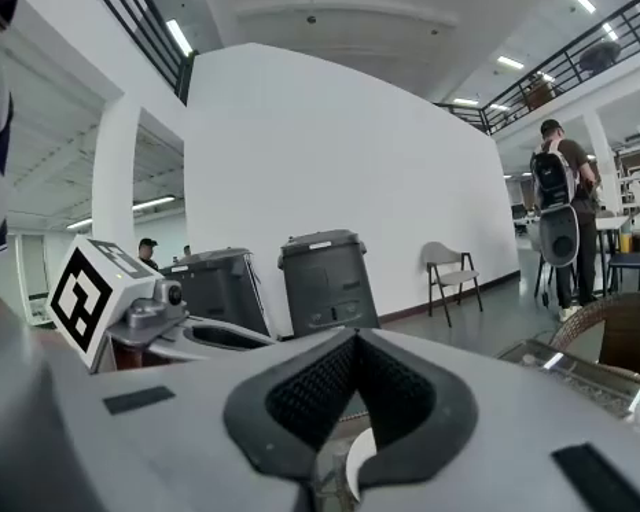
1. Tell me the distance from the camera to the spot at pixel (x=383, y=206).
Approx. 195cm.
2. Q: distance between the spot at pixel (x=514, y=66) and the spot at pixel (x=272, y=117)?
Approx. 726cm.
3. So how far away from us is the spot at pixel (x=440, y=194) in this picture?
Approx. 196cm.
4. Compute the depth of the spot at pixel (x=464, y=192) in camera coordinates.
Approx. 196cm.
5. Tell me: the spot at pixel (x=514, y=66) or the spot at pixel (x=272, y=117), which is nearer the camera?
The spot at pixel (x=272, y=117).
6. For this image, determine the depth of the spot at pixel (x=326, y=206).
Approx. 193cm.
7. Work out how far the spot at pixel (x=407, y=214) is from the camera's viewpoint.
Approx. 197cm.
